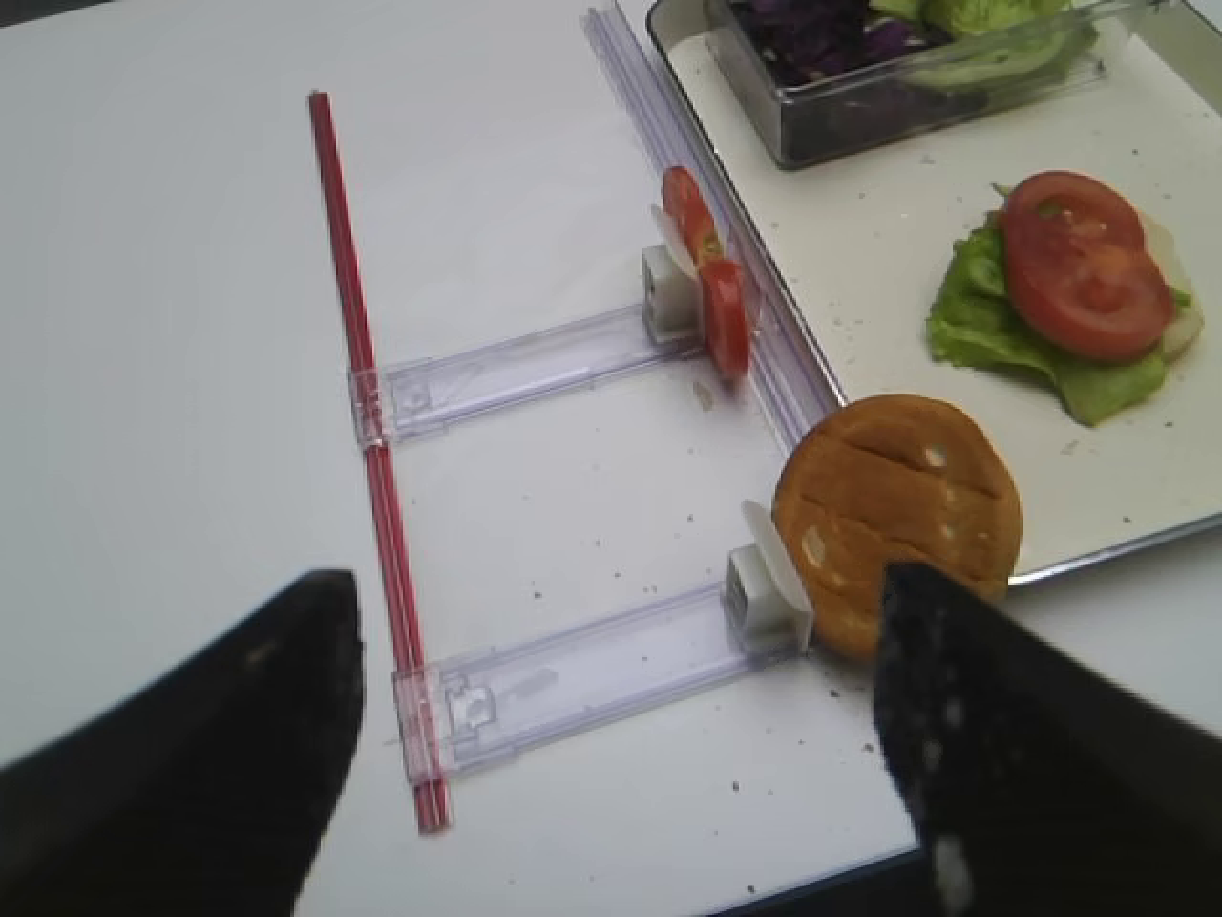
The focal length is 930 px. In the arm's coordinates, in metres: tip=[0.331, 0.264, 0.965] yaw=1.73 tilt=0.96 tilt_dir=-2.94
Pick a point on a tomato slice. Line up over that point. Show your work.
Tomato slice: pixel (1083, 281)
Going straight down, the gripper lands at: (655, 867)
Error right in the picture ≈ 0.172 m
Error up in the picture ≈ 0.195 m
Picture right, in the arm's axes = (cos(yaw), sin(yaw)) = (cos(1.73), sin(1.73)) = (-0.159, 0.987)
Picture up, in the arm's axes = (-sin(yaw), cos(yaw)) = (-0.987, -0.159)
Move = error right * picture right + error up * picture up = 0.172 * (-0.159, 0.987) + 0.195 * (-0.987, -0.159) = (-0.220, 0.139) m
Goal = tip + move = (0.331, 0.264) + (-0.220, 0.139) = (0.111, 0.403) m
Length of the move = sqrt((-0.220)^2 + 0.139^2) = 0.260 m
Lined up already (within 0.02 m)? 0.260 >= 0.02, so no
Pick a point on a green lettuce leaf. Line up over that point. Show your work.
Green lettuce leaf: pixel (974, 325)
Going straight down, the gripper lands at: (655, 867)
Error right in the picture ≈ 0.138 m
Error up in the picture ≈ 0.195 m
Picture right, in the arm's axes = (cos(yaw), sin(yaw)) = (cos(1.73), sin(1.73)) = (-0.159, 0.987)
Picture up, in the arm's axes = (-sin(yaw), cos(yaw)) = (-0.987, -0.159)
Move = error right * picture right + error up * picture up = 0.138 * (-0.159, 0.987) + 0.195 * (-0.987, -0.159) = (-0.214, 0.105) m
Goal = tip + move = (0.331, 0.264) + (-0.214, 0.105) = (0.117, 0.369) m
Length of the move = sqrt((-0.214)^2 + 0.105^2) = 0.238 m
Lined up already (within 0.02 m)? 0.238 >= 0.02, so no
